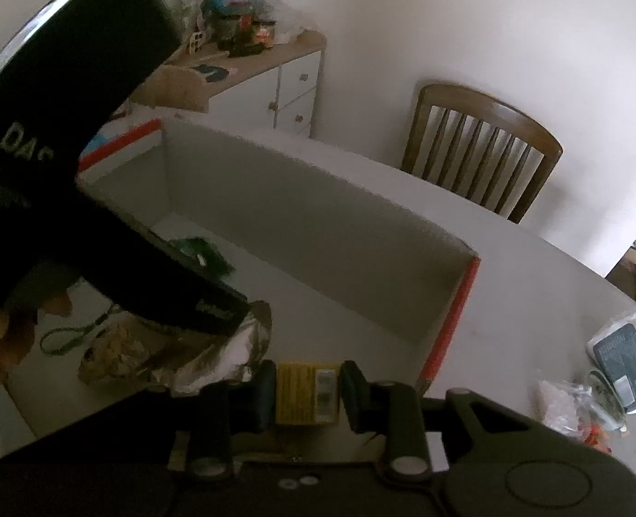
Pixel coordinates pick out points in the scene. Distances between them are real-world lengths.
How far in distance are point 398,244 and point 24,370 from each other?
299 mm

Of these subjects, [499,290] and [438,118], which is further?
[438,118]

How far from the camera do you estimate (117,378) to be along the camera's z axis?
0.593 ft

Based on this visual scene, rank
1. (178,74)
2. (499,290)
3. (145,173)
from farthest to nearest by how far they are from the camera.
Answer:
(178,74)
(499,290)
(145,173)

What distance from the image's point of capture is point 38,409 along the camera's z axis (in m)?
0.169

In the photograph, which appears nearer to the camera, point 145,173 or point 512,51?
point 145,173

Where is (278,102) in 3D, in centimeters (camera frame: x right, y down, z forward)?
(-9.5, -38.7, 78.2)

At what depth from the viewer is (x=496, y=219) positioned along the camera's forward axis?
0.406m

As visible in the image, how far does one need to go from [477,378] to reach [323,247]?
0.541 ft

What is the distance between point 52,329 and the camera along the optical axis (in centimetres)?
21.5

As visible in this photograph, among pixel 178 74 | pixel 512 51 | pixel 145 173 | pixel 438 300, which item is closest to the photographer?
pixel 438 300

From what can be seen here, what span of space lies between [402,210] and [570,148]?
39.92 inches

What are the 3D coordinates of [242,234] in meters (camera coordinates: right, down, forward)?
(-0.065, -0.021, 0.290)

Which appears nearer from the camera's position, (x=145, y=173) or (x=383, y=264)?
(x=383, y=264)

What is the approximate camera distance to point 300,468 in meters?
0.054

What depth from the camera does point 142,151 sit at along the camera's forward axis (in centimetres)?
25.0

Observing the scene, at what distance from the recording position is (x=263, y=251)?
0.943 feet

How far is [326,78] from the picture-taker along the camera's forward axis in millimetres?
989

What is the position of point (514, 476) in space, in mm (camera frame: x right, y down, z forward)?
(36, 38, 45)

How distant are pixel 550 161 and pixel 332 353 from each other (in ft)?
2.973

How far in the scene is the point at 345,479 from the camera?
51 millimetres

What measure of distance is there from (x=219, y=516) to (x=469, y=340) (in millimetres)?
276

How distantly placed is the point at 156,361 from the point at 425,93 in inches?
35.18
